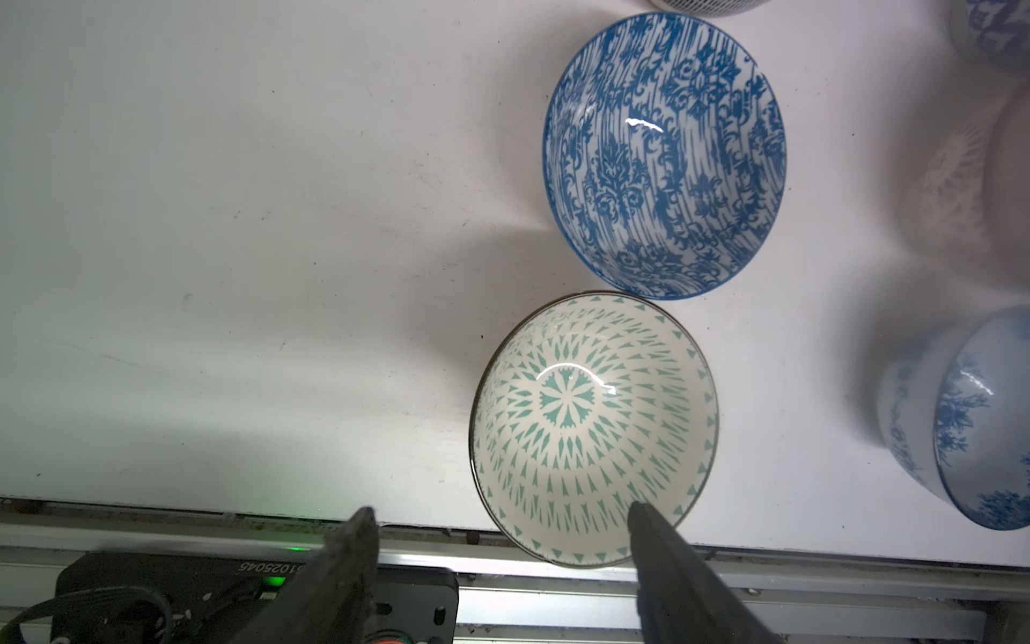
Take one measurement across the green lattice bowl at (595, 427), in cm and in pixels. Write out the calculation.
True size ≈ 11.7 cm
Opposite edges: (484, 504), (699, 351)
Size in pixels = sqrt((699 - 484)^2 + (504 - 351)^2) = 264 px
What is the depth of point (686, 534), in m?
0.237
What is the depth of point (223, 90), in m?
0.185
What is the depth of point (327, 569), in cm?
7.2
